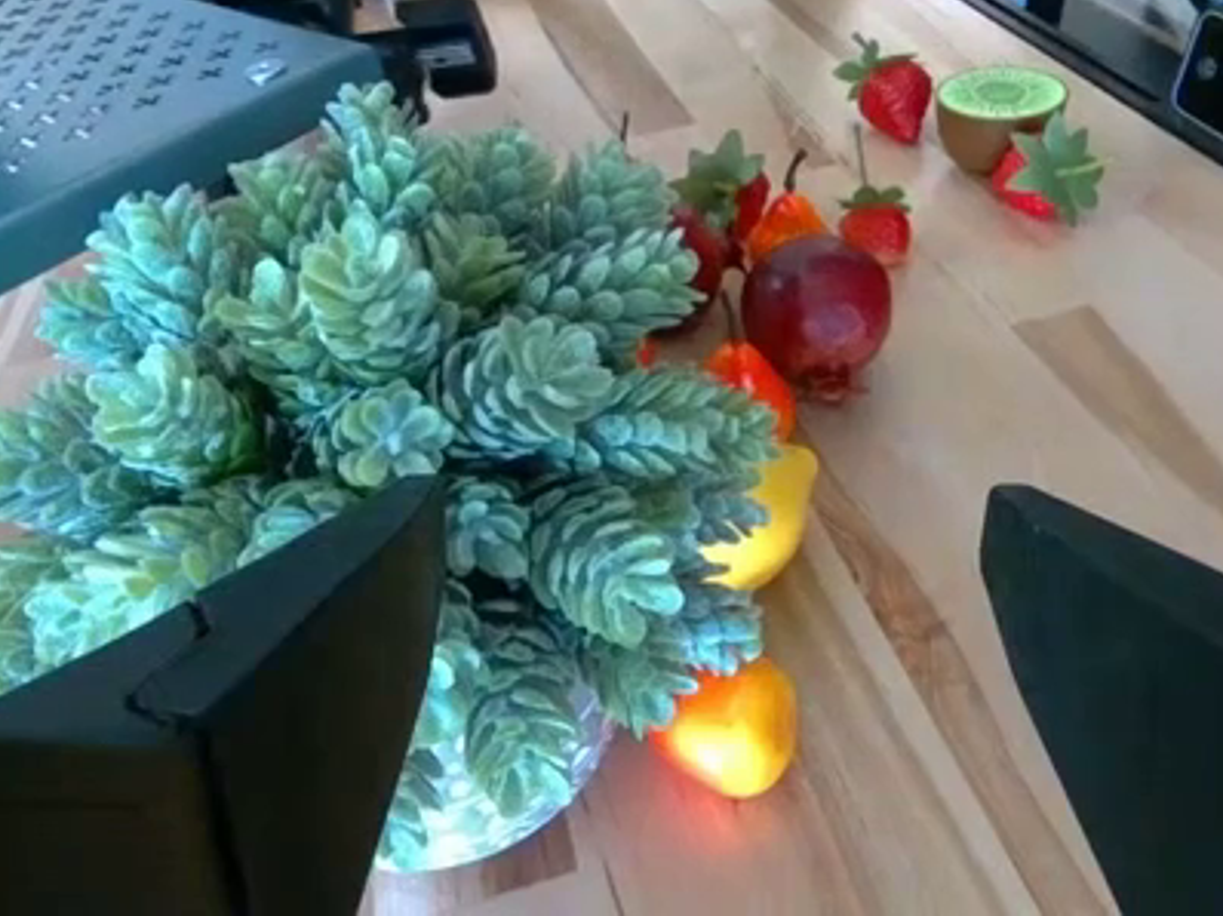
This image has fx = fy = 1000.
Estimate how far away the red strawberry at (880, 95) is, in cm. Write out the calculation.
True span ≈ 3.2 cm
Edges: (868, 121), (901, 55)
Span in pixels = sqrt((901 - 868)^2 + (121 - 55)^2) = 74 px
Depth = focal length * true span / span in pixels = 1000 * 3.2 / 74 = 43.2 cm
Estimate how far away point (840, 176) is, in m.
0.440
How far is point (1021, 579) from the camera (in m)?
0.098
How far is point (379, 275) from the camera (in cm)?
13.9
